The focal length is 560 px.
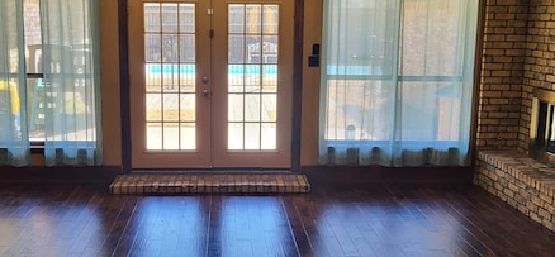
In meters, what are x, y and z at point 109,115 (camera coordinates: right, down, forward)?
(-1.65, -0.12, 5.45)

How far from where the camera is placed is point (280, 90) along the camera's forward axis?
5568 mm

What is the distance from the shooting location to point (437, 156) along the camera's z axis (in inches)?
224

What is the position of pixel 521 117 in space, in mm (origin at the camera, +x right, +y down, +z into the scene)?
(2392, -114, 5613)

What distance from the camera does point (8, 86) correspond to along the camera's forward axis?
5.20 metres

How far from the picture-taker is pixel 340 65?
17.7 ft

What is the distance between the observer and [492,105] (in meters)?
5.61

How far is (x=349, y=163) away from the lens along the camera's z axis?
5.65 meters

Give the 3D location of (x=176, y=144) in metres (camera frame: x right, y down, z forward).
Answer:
(-1.02, 0.17, 5.65)

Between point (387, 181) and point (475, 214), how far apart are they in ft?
3.57

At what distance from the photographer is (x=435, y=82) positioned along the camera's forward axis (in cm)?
552

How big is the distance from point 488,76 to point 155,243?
11.7ft

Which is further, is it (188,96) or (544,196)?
(188,96)

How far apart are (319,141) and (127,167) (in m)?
1.95

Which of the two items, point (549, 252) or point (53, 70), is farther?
point (53, 70)

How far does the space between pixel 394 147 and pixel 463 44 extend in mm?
1184

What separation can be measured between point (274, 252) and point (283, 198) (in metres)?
1.29

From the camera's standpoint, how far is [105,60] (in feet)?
17.5

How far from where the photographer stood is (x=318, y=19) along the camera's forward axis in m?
5.40

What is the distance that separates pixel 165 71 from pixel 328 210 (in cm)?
207

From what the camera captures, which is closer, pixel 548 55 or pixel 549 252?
pixel 549 252
